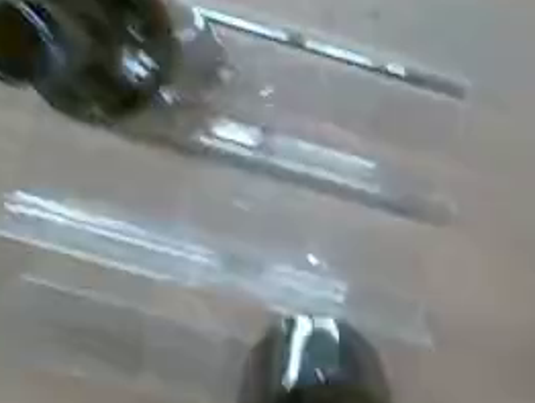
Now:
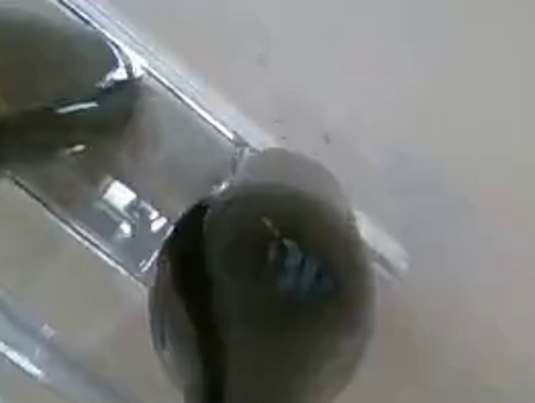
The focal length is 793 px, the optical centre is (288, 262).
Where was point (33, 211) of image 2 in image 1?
[175, 165]
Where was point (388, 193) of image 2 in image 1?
[434, 36]
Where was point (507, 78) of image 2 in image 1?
out of view
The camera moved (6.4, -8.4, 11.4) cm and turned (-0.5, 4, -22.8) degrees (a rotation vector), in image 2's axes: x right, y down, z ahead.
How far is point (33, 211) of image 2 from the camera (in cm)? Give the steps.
In image 1: (175, 165)
Lens distortion: small
Corrected for the turn = (175, 165) rotated by (0.5, -4, 22.8) degrees = (168, 109)
Shift in x = 168 - 33 = 135 px
Pixels from centre = 168 - 288 = -120 px
Depth = (focal length * move right - pixels from centre * move ahead) / shift = (793 * 6.4 - (-120) * 11.4) / 135 = (5075.2 - (-1368)) / 135 = 6443.2 / 135 = 47.7 cm
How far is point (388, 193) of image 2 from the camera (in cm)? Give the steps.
In image 1: (434, 36)
Lens distortion: small
Corrected for the turn = (434, 36) rotated by (0.5, -4, 22.8) degrees = (455, 95)
Shift in y = 95 - 193 = -98 px
Pixels from centre = 95 - 262 = -167 px
Depth = (focal length * move down - pixels from centre * move ahead) / shift = (793 * (-8.4) - (-167) * 11.4) / (-98) = (-6661.2 - (-1903.8)) / (-98) = -4757.4 / (-98) = 48.5 cm
